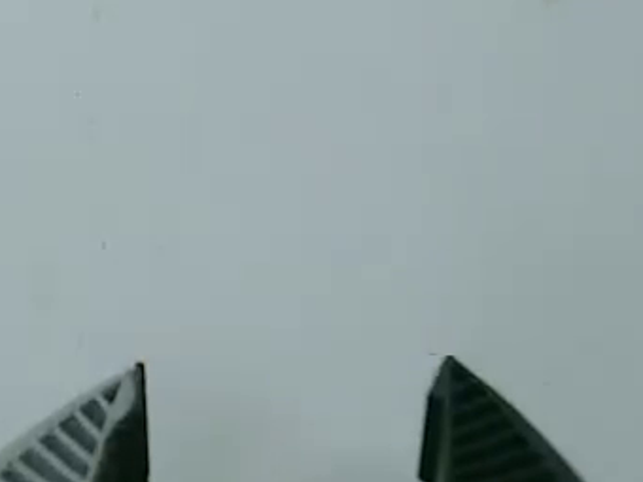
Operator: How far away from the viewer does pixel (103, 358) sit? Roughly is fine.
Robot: 18 in or so.
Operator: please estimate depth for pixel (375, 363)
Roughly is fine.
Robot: Pixel (375, 363) sits about 19 in away.
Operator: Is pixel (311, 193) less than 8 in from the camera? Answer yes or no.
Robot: no
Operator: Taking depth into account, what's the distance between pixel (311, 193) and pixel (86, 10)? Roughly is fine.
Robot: Around 6 in.
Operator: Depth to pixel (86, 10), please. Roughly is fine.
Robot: The camera is 15 in from pixel (86, 10).
